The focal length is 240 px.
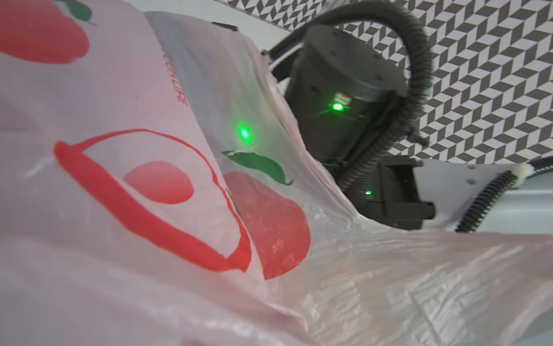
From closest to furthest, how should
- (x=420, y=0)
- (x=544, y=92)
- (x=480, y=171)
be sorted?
(x=480, y=171) → (x=544, y=92) → (x=420, y=0)

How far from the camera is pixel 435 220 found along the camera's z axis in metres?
0.18

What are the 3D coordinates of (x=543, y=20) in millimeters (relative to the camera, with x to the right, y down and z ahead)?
(548, -296, 513)

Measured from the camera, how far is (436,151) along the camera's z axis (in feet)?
2.17

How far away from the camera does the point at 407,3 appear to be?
651 mm

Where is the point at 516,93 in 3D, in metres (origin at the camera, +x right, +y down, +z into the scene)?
(0.538, -0.169, 0.553)

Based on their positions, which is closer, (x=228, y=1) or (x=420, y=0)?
(x=228, y=1)

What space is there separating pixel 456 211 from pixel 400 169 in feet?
0.16

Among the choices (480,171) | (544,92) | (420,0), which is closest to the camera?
(480,171)

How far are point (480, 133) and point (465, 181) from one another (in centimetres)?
55.5

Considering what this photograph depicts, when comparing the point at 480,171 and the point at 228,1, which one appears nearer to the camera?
the point at 480,171

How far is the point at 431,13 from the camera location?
2.040 feet

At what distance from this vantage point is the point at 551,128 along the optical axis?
528 millimetres

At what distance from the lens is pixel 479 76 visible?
587mm

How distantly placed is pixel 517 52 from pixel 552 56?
0.06 meters

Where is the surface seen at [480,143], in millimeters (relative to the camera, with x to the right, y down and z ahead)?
(504, -70, 603)

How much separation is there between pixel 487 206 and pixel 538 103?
58.3 cm

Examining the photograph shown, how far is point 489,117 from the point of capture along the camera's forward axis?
23.13 inches

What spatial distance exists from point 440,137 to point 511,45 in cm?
21.9

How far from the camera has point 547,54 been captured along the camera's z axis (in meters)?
0.52

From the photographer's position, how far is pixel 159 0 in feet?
1.28

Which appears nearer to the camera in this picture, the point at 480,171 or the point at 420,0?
the point at 480,171

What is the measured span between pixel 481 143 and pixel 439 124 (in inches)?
3.95
